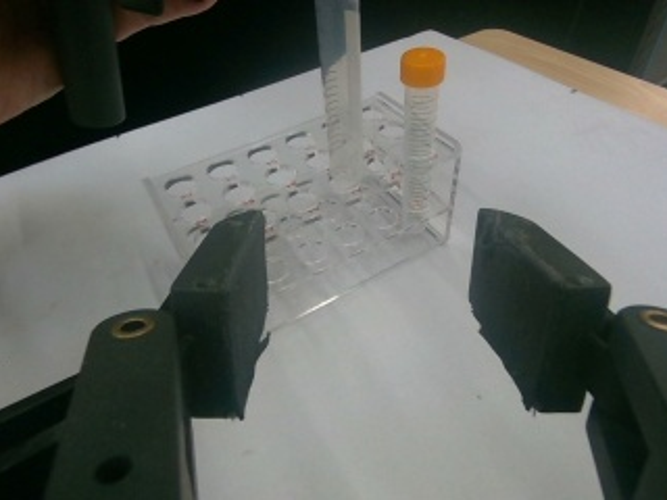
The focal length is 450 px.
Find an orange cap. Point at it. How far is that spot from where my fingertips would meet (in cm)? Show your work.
Where the fingertips would meet: pixel (372, 276), depth ≈ 11.2 cm
Orange cap: pixel (422, 73), depth ≈ 20.6 cm
Forward = object depth - fingertip depth = 20.6 - 11.2 = 9.4 cm
Right of the fingertips ≈ 3.0 cm
Down from the fingertips ≈ -8.7 cm
Distance = √(forward² + right² + down²) = √(9.4² + 3.0² + (-8.7)²) = 13.2 cm
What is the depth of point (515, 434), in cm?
20.4
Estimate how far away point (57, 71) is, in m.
0.205
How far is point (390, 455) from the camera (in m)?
0.202
